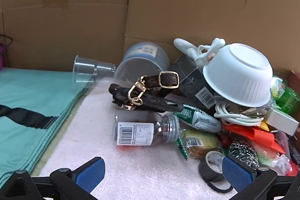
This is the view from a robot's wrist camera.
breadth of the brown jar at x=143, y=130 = 4.6 centimeters
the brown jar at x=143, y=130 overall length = 8.8 centimeters
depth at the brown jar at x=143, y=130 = 24.9 centimeters
